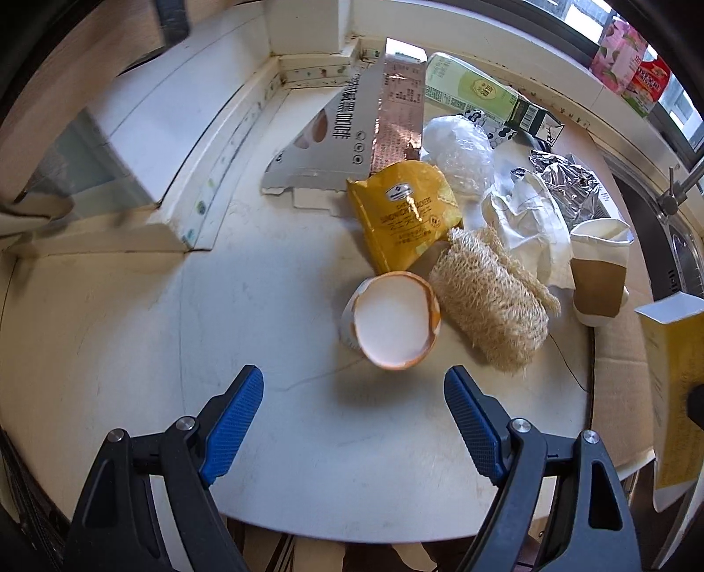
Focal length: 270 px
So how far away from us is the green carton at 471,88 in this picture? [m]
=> 0.201 metres
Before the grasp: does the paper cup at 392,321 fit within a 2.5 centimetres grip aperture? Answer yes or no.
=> no
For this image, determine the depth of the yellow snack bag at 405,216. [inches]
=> 5.6 inches
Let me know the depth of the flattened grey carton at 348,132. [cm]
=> 16.7 centimetres
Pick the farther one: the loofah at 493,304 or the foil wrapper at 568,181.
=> the foil wrapper
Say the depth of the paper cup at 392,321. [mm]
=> 141 millimetres
